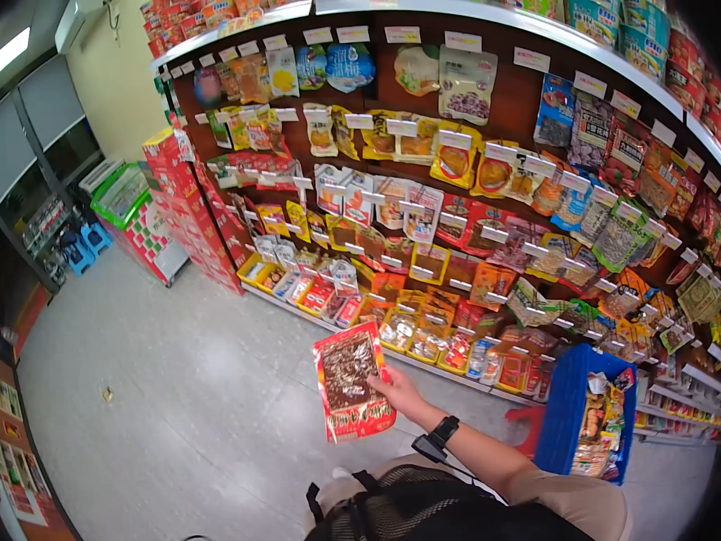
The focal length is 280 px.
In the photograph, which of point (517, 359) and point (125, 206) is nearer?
point (517, 359)

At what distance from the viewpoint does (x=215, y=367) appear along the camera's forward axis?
5.448 ft

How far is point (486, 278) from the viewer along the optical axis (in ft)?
3.630

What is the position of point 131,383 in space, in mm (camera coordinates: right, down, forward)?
(-1831, 906, 1530)

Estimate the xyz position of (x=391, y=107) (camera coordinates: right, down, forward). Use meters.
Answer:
(0.108, -0.532, 0.793)

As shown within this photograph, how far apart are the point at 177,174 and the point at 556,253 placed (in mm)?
1789

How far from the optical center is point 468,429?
42.7 cm

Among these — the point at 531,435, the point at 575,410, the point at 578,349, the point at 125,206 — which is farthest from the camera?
the point at 125,206

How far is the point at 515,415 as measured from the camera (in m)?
1.351

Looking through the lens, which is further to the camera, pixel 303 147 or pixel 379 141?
pixel 303 147

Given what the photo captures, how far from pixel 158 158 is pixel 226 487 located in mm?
1919

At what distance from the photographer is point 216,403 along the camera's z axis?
1513mm

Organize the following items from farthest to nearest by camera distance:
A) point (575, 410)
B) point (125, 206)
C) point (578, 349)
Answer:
point (125, 206)
point (578, 349)
point (575, 410)

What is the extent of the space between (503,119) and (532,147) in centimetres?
12.4

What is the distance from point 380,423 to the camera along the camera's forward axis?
0.506 m

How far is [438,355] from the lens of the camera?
1.463 meters

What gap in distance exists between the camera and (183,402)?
1504 millimetres

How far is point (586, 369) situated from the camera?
2.616 ft

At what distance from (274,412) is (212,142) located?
5.447 feet

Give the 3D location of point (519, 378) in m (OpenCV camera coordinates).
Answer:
(0.934, 0.616, 1.334)

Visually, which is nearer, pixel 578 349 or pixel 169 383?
pixel 578 349

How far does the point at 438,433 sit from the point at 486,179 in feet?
2.394

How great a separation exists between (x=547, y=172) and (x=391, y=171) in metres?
0.576
